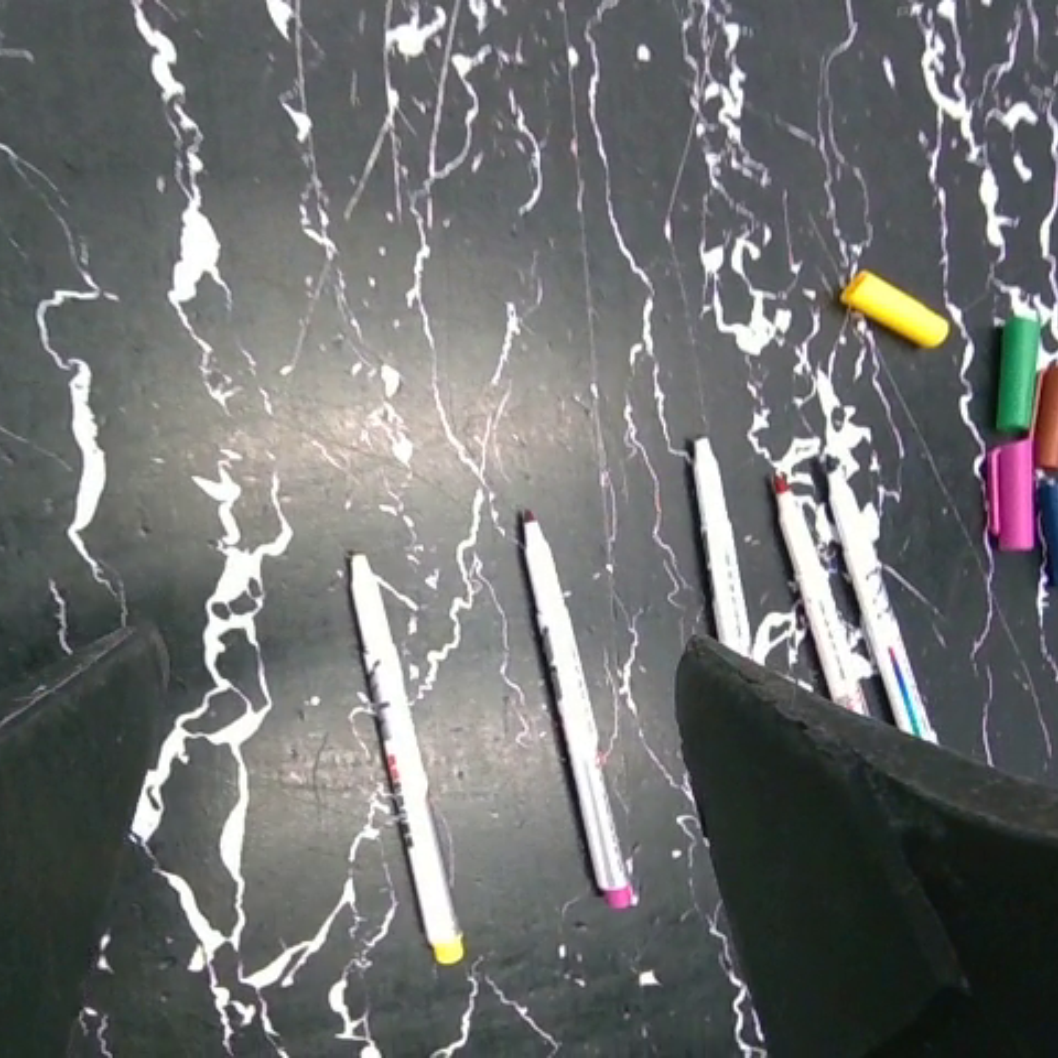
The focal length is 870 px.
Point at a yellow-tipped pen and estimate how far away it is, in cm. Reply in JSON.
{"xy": [402, 757], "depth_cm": 26.0}
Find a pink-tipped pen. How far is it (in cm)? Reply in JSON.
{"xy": [574, 710], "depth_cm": 27.5}
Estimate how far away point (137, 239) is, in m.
0.251
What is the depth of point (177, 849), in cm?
25.2
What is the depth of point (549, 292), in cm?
28.4
